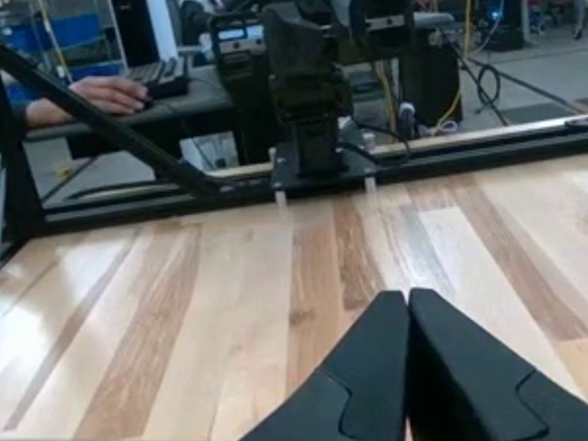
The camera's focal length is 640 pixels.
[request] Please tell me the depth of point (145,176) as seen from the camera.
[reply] I'd say 38.6 inches.
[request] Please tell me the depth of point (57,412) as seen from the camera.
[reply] I'd say 17.3 inches.
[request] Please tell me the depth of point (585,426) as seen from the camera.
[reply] I'd say 2.4 inches.
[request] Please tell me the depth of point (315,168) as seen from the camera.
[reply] I'd say 30.0 inches.
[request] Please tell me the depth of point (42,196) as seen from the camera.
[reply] I'd say 32.2 inches.
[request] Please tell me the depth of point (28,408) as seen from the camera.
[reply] I'd say 17.8 inches.
